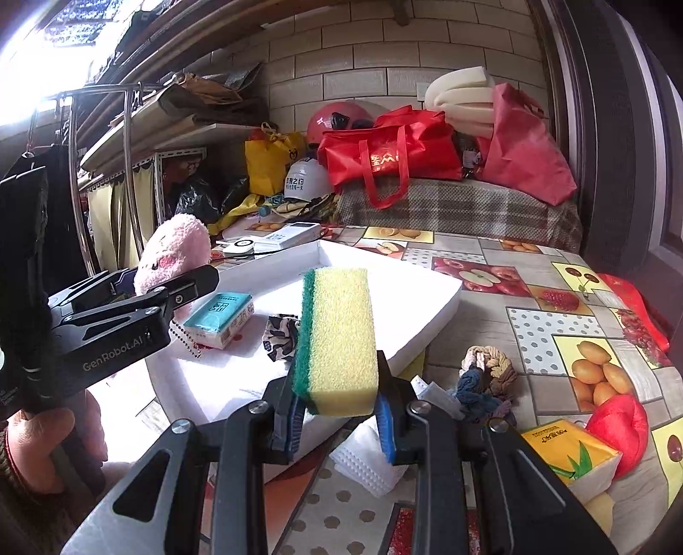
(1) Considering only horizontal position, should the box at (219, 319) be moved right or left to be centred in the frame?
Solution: right
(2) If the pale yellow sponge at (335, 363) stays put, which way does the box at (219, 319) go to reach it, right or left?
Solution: right
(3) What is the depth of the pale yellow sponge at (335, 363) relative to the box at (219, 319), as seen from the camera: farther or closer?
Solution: closer
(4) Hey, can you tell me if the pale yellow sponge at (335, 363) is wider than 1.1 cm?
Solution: yes
